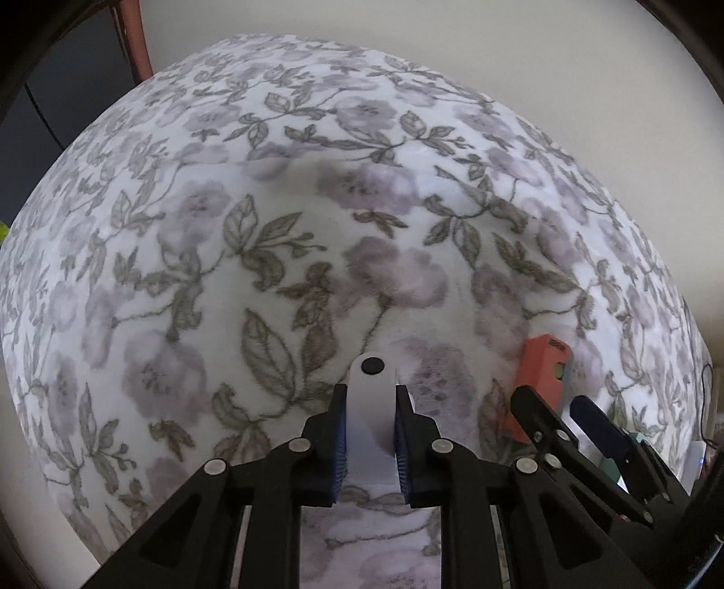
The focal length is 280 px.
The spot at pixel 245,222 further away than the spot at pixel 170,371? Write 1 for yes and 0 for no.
1
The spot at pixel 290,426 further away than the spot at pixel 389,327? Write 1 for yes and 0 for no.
0
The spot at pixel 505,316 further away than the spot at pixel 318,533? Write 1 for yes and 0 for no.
1
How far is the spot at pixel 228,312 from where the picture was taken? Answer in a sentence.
The distance between the lens and the spot at pixel 228,312 is 15.2 centimetres.
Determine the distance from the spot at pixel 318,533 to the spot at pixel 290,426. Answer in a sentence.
In the real scene, the spot at pixel 318,533 and the spot at pixel 290,426 are separated by 6.8 centimetres, point to point.
